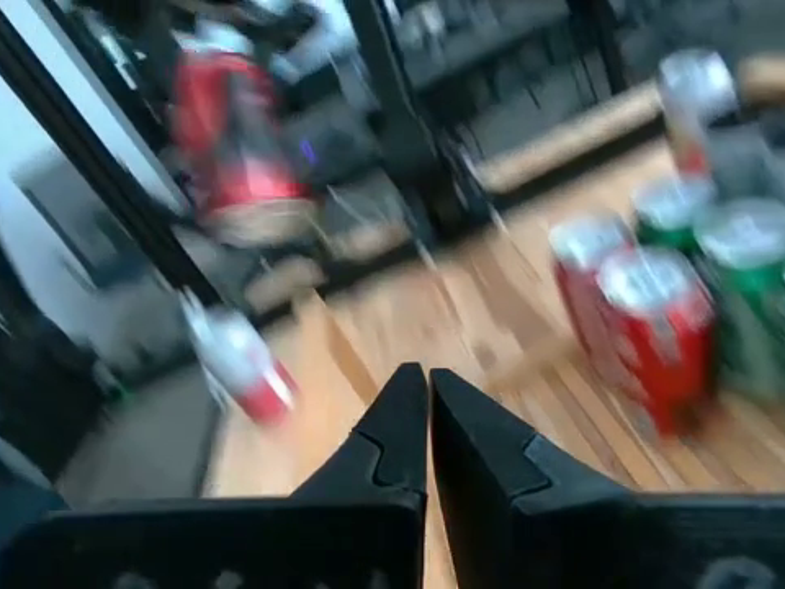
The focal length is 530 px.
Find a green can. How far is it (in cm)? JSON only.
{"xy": [746, 229], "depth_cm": 32.0}
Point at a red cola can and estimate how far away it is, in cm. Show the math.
Location: (594, 236)
Endpoints: (592, 215), (592, 362)
Apparent size = 362 - 215 = 147 px
Real size ≈ 11.5 cm
Distance = focal length * real size / apparent size = 530 * 11.5 / 147 = 41.5 cm
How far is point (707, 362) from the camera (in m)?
0.33
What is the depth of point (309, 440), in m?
0.28
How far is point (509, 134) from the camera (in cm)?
314.4
